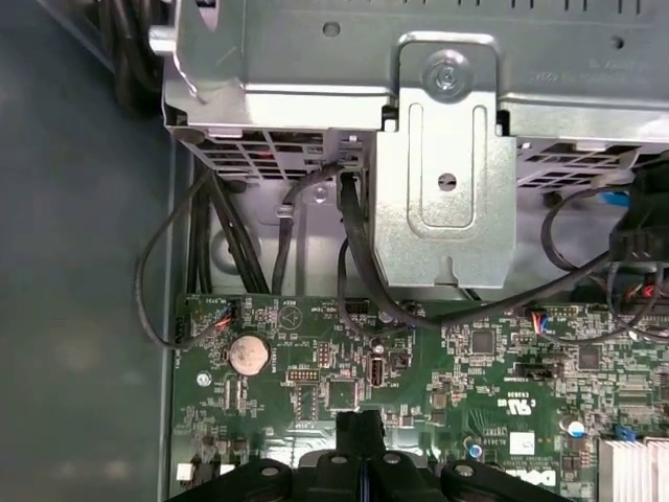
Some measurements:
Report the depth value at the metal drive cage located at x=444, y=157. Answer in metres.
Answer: 0.142 m
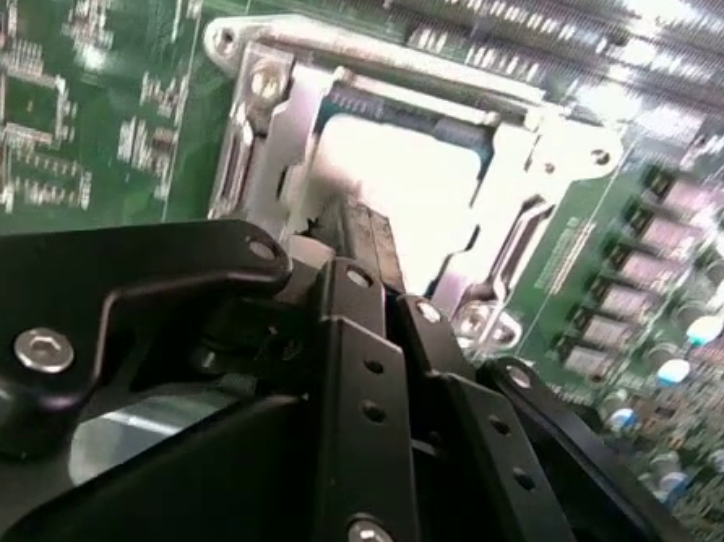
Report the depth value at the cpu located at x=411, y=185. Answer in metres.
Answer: 0.160 m
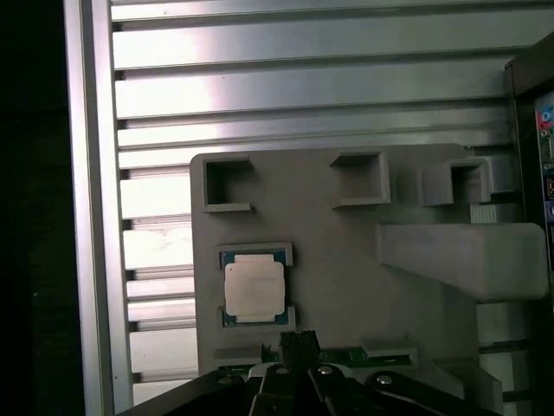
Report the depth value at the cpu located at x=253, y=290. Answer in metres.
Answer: 0.247 m
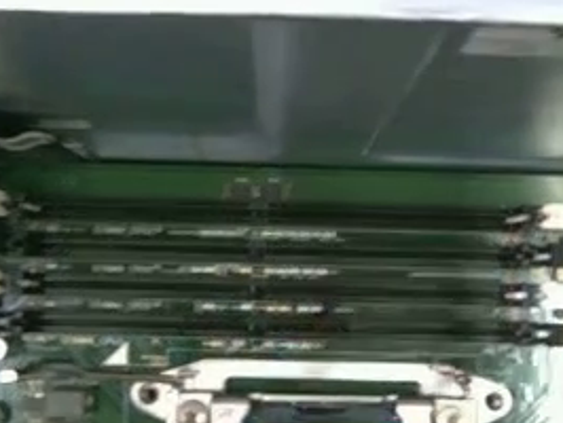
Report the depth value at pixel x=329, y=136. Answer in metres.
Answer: 0.202 m
